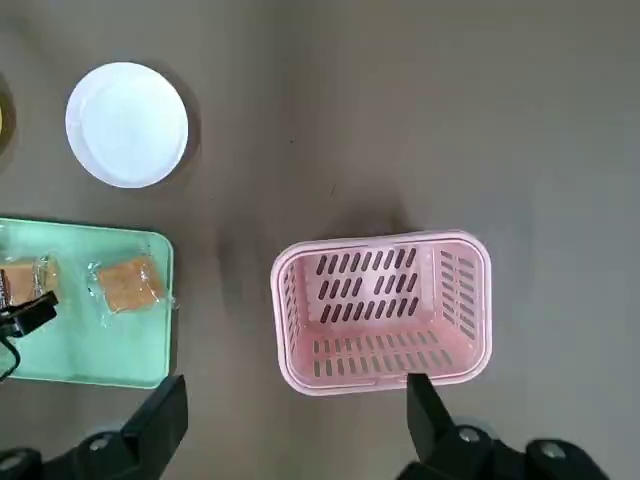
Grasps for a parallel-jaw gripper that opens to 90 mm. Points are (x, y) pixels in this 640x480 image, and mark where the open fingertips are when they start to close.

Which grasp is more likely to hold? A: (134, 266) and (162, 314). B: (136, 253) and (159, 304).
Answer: B

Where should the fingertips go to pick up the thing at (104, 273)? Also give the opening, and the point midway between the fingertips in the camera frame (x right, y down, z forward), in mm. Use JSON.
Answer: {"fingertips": [[117, 260], [141, 309]], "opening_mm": 89, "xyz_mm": [-308, 70, 622]}

